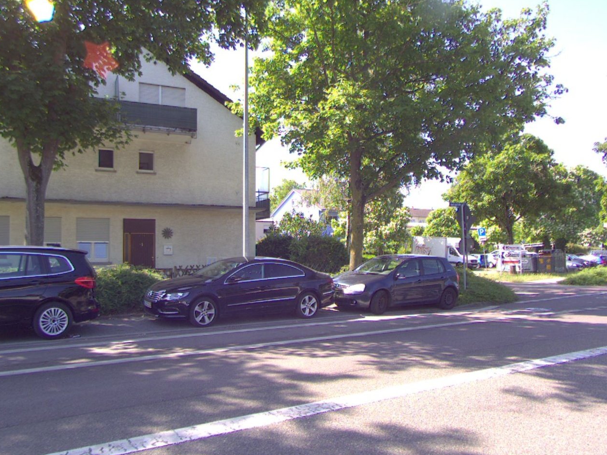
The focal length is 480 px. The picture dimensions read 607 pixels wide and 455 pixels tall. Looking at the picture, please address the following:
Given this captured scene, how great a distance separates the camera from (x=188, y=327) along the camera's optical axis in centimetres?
948

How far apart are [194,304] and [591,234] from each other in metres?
66.8

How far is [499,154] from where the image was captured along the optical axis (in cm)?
3046

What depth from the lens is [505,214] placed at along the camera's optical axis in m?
33.8

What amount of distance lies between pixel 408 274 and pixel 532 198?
2513cm

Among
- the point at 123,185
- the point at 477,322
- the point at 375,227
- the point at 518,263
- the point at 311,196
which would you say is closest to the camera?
the point at 477,322

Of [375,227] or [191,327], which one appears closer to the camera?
[191,327]

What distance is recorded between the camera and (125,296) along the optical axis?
11.1 metres

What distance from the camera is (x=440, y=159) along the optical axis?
51.0ft

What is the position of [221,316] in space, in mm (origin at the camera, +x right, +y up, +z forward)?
(-1876, -1946, 10587)

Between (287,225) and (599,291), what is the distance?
14647mm

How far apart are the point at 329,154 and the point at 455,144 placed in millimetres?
4881

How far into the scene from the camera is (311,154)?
60.9ft

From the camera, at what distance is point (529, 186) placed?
34232mm

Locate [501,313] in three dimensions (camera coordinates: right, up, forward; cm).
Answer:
(466, -197, 1183)

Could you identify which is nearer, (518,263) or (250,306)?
(250,306)

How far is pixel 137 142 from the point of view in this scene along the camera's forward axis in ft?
62.6

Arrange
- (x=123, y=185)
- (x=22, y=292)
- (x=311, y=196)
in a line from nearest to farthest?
1. (x=22, y=292)
2. (x=123, y=185)
3. (x=311, y=196)

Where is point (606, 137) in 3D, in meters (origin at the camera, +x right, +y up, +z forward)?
(16.01, 4.57, 27.43)

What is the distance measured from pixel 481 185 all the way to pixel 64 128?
2826 centimetres

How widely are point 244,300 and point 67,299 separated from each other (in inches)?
143

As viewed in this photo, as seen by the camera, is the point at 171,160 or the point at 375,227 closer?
the point at 171,160

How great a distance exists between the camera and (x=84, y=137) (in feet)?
35.7
